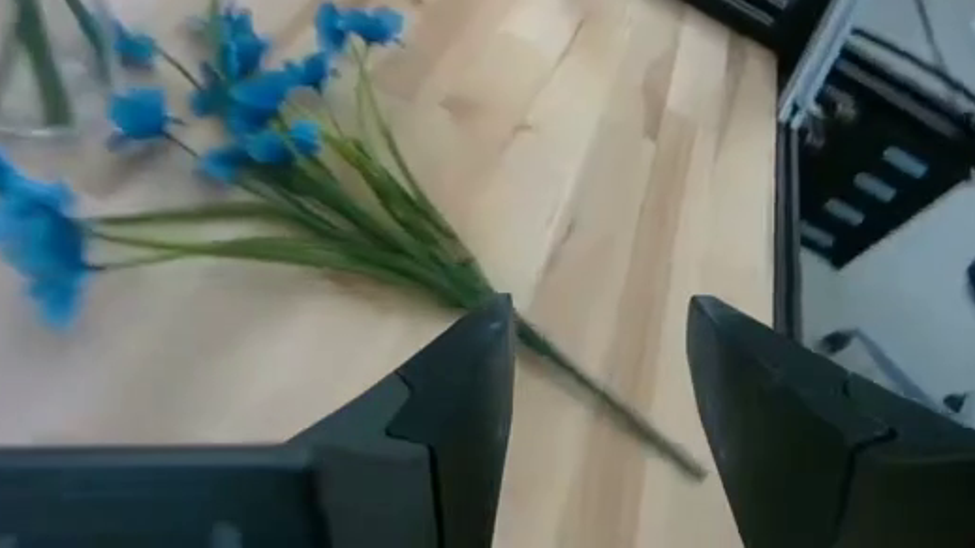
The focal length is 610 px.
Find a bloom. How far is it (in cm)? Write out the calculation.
Position in the image: (139, 117)
Endpoints: (131, 88), (141, 140)
Apparent size = √((141 - 131)² + (140 - 88)²) = 53 px
Physical size ≈ 2.2 cm
Depth = focal length · physical size / apparent size = 610 · 2.2 / 53 = 25.3 cm
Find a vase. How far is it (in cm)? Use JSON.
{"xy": [23, 47], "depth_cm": 22.7}
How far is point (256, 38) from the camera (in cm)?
30.2
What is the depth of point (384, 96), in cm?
34.0
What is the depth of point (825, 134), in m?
0.635
